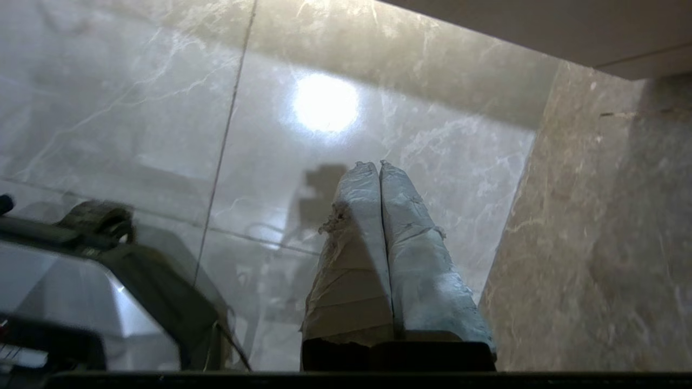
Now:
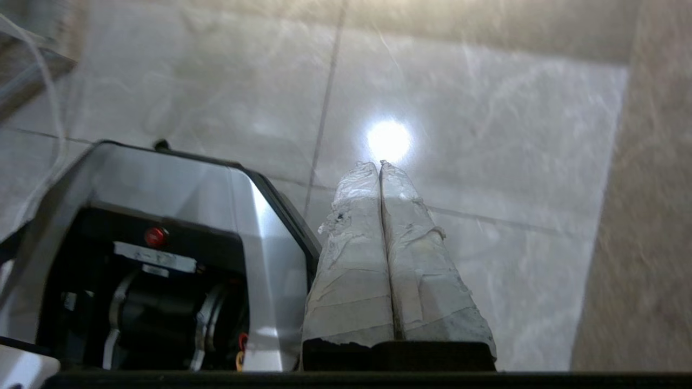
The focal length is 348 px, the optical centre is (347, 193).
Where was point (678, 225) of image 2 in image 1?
[543, 314]
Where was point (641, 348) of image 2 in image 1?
out of view
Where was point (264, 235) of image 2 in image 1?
[127, 332]
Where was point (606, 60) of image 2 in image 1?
[518, 123]
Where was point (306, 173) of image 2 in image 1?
[201, 213]
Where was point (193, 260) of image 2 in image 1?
[44, 353]
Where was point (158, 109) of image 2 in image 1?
[13, 125]
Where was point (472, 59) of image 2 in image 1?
[388, 107]
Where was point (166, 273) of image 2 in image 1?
[9, 369]
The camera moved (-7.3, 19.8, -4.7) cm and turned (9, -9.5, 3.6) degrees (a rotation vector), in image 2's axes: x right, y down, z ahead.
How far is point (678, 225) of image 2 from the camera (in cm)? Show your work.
Match in image 1: (543, 314)
Lens distortion: too large to triangulate
Depth ≈ 48.9 cm
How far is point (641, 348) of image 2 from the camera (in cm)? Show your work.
Match in image 1: out of view, so can't triangulate
Depth ≈ 51.8 cm
